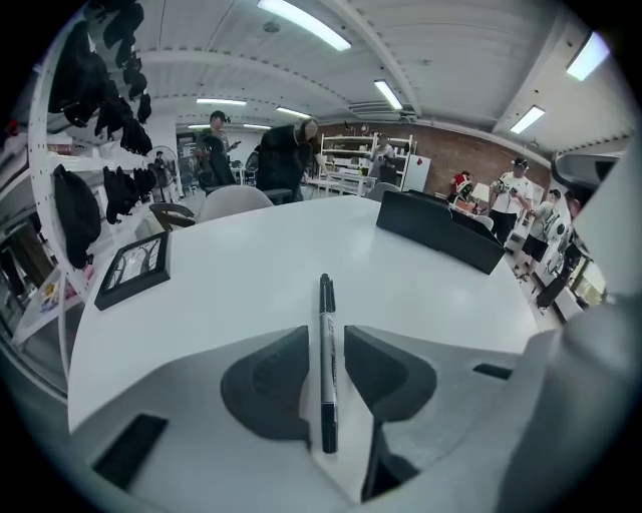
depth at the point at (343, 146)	4.0 m
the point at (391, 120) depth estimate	3.1 m
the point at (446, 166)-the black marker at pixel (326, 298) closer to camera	the black marker at pixel (326, 298)
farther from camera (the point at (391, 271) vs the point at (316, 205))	the point at (316, 205)
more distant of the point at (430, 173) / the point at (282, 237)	the point at (430, 173)
